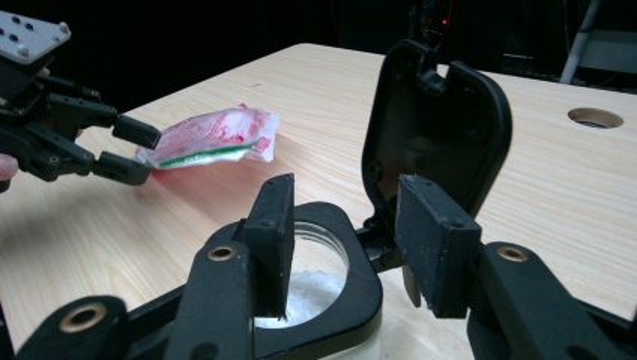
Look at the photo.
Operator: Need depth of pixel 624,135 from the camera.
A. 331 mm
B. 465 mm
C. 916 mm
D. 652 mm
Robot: A.
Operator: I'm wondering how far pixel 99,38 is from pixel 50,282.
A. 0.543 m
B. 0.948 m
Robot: B.
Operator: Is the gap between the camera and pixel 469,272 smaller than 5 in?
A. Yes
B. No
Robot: A.
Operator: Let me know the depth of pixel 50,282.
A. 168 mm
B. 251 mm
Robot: B.
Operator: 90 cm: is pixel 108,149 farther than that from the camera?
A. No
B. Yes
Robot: A.
